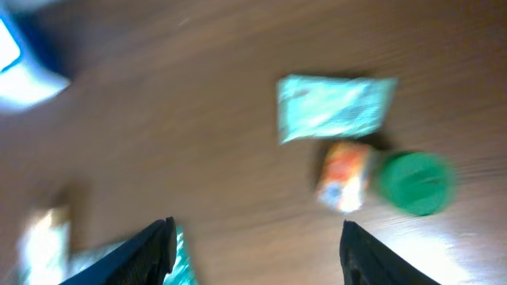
lateral correction for the green packet at (329, 107): right
TCP approach offset of the green packet at (329, 107): 0.243 metres
